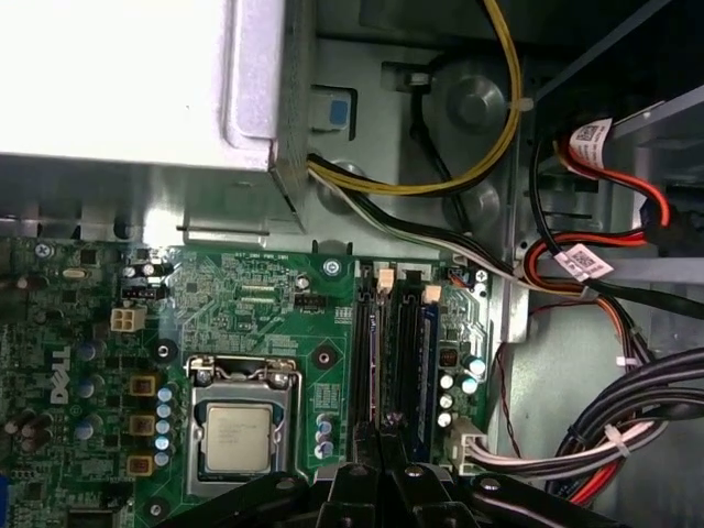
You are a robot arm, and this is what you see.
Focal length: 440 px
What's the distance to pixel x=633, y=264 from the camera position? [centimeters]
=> 13.5
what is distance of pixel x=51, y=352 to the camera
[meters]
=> 0.200
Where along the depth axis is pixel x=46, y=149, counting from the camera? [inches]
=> 2.5
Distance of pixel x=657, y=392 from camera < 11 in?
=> yep
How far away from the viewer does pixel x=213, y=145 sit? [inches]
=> 2.6
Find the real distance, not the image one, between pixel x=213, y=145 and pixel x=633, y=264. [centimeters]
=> 13.1
